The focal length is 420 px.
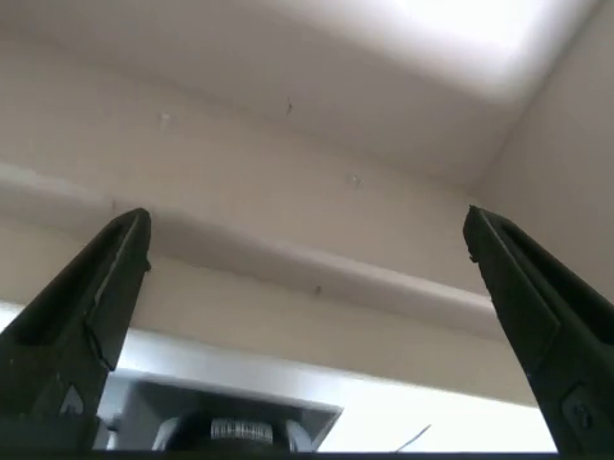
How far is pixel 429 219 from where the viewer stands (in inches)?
8.67

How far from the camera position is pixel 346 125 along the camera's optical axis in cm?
26.6

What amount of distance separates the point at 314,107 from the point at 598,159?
0.15 m

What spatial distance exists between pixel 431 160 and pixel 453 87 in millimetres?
47

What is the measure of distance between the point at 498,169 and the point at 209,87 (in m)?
0.19

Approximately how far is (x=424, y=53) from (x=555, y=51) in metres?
0.08

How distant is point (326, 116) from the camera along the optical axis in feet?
0.86

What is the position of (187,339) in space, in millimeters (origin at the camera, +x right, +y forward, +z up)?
(-36, 122, -33)

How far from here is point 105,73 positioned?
0.703ft

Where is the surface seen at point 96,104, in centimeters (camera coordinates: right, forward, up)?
(-9.7, 18.5, 5.8)

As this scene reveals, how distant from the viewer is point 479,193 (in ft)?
0.93

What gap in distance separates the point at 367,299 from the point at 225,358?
0.07 metres

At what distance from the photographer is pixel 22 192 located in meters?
0.13

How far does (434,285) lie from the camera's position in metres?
0.17

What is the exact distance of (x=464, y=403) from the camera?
14.7 cm

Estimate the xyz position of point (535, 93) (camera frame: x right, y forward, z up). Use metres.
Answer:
(0.138, 0.260, 0.083)

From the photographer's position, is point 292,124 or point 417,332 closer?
point 417,332

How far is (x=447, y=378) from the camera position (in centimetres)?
14.9

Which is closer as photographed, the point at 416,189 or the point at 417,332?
the point at 417,332

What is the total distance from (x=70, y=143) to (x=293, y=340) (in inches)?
4.40

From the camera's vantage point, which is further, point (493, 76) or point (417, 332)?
point (493, 76)
